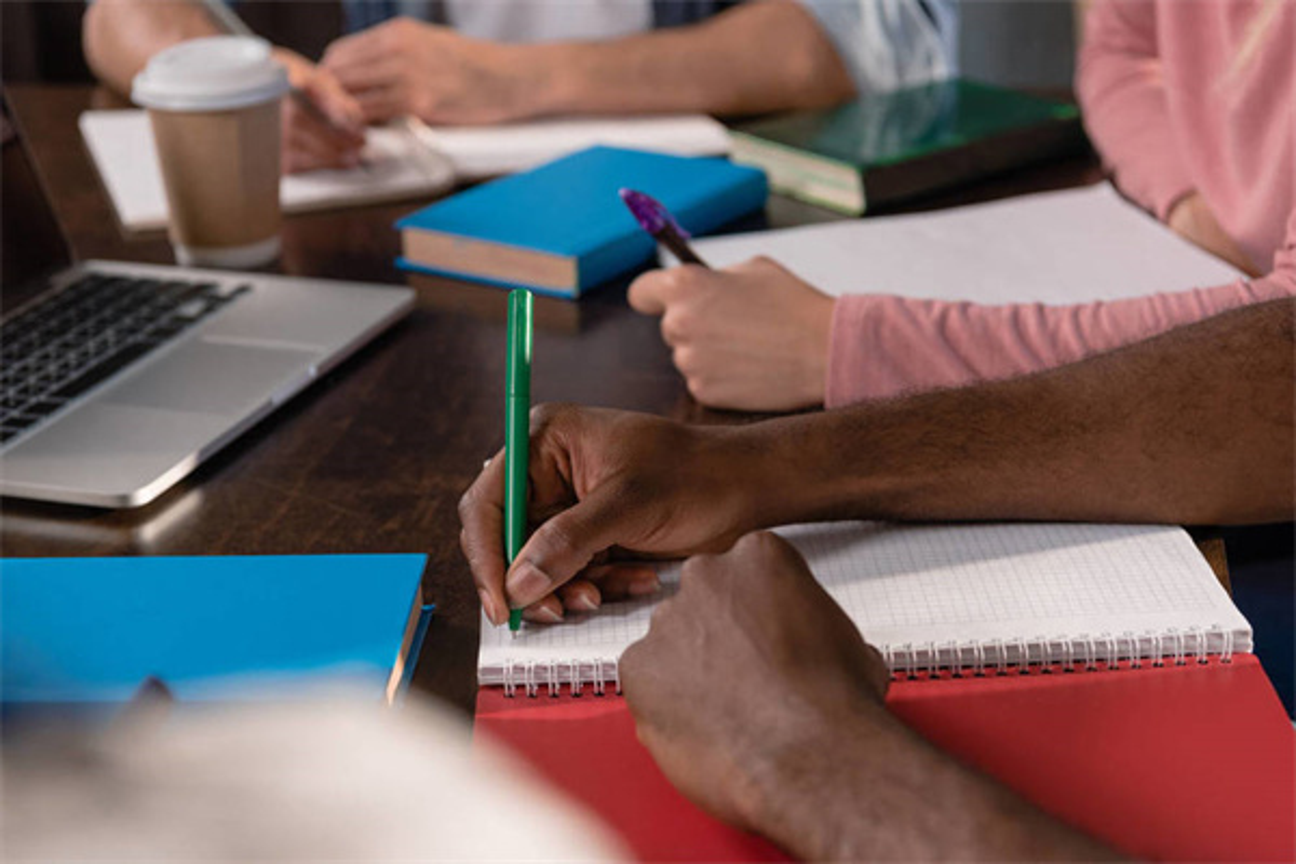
- Give the true size of the blue notebook located at (573, 217) along its longest axis. No need to be exact. Spell it out.
- two hundred one millimetres
- What's the depth to the paper coffee cup? No need to be exact. Spell it out.
- one thousand one hundred forty-seven millimetres
- What is the true length of the lined notebook page located at (951, 601), not its size in pixels? No need to be exact. Spell it out.
- two hundred eighty-three millimetres
- Quick one: depth of the green book located at (903, 143)? No need to be exact. Spell it out.
- one thousand two hundred eighty-nine millimetres
- So how far is the blue notebook located at (573, 217) from the lined notebook page located at (951, 601)? No need to be exact. Spell it out.
- four hundred fifteen millimetres
- Estimate depth: the blue notebook located at (573, 217). No need to be exact. Spell it out.
- one thousand one hundred seventy-nine millimetres
- Roughly how long would you say the paper coffee cup is? No need to be exact. Spell it out.
- one hundred twenty millimetres
